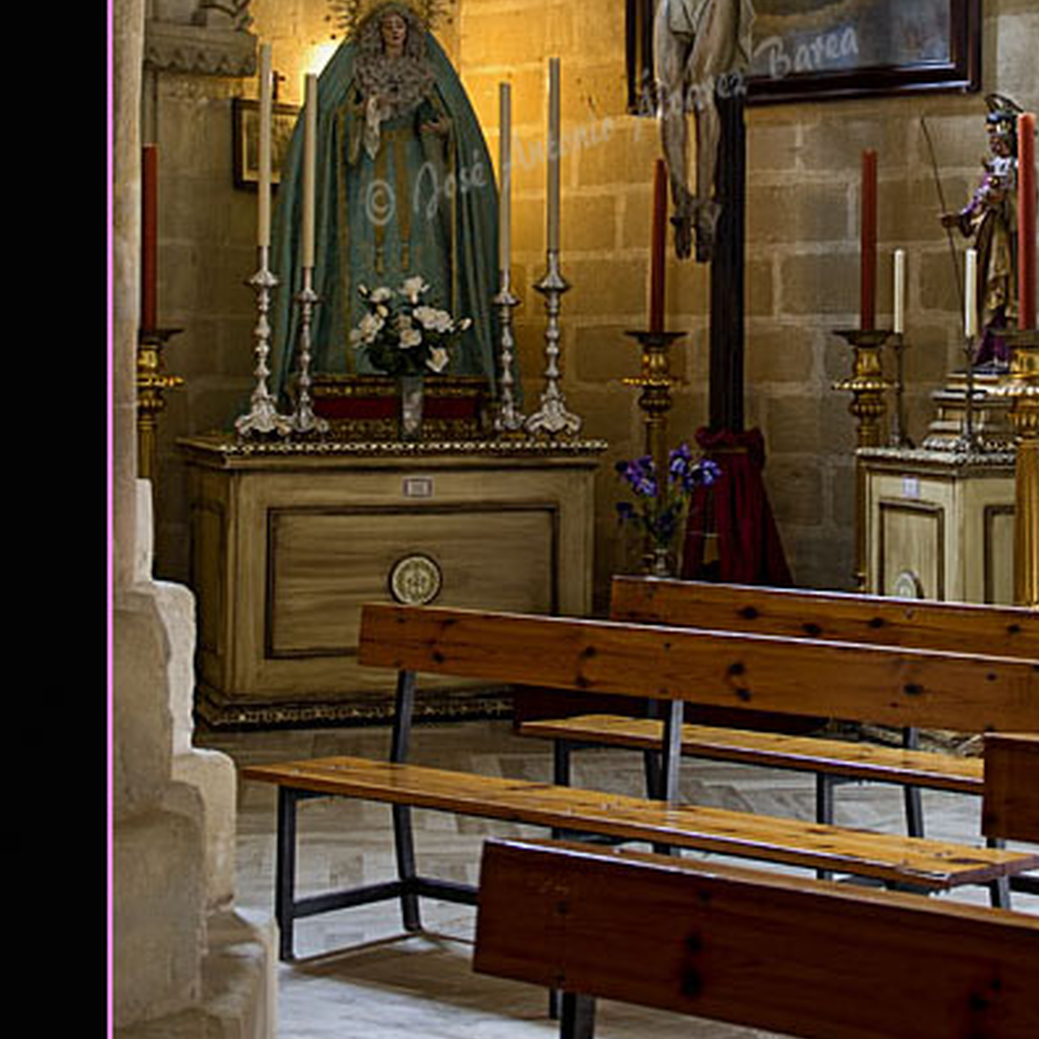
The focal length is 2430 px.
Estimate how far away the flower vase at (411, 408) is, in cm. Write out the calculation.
Edge pixels: (412, 375), (412, 440)
Real size ≈ 19.8 cm
Apparent size = 440 - 375 = 65 px
Distance from the camera = focal length × real size / apparent size = 2430 × 19.8 / 65 = 740.2 cm
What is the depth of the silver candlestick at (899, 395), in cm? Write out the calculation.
Edge pixels: (895, 330), (901, 447)
Real size ≈ 37.0 cm
Apparent size = √((901 - 895)² + (447 - 330)²) = 117 px
Distance from the camera = focal length × real size / apparent size = 2430 × 37.0 / 117 = 768.5 cm
